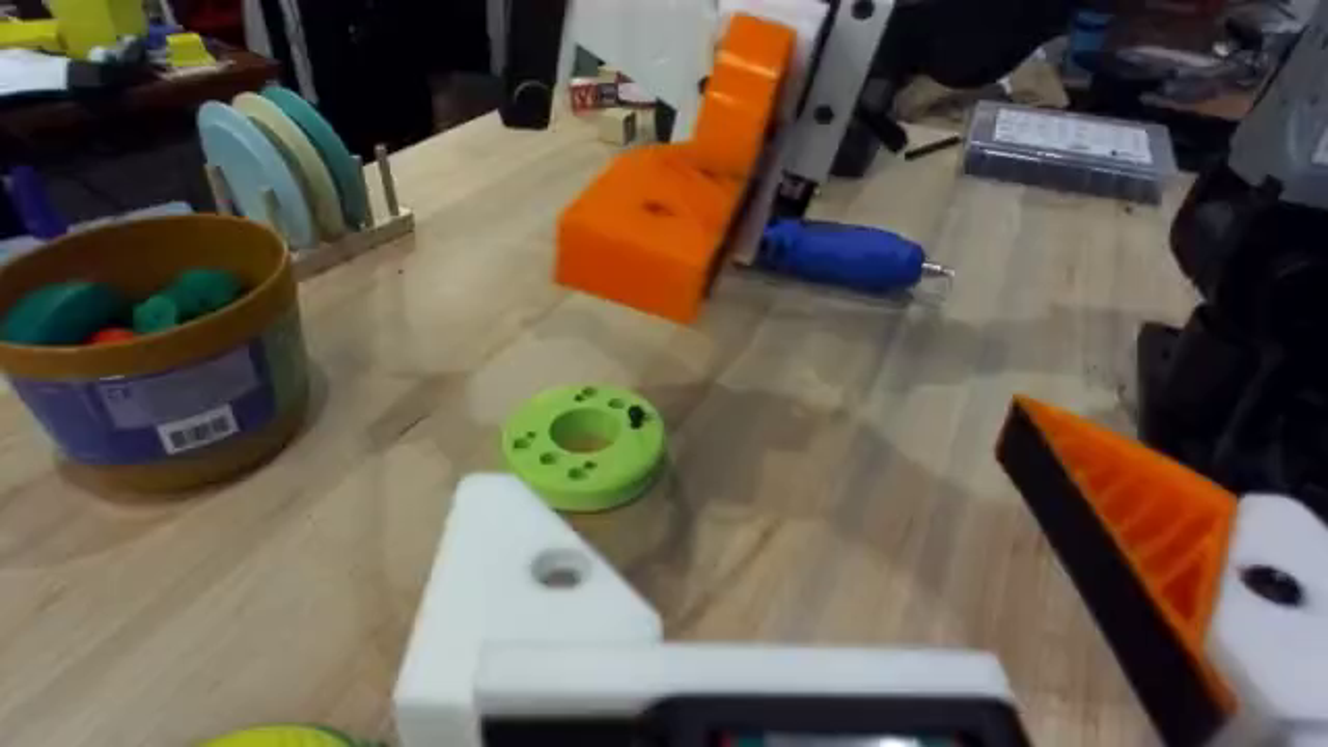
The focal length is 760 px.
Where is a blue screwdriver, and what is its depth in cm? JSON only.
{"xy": [860, 258], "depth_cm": 56.4}
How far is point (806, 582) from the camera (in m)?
0.36
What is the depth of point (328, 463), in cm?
41.6
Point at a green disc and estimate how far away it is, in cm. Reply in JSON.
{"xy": [584, 434], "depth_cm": 42.7}
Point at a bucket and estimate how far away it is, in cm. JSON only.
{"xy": [169, 407], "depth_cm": 35.5}
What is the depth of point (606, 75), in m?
0.98
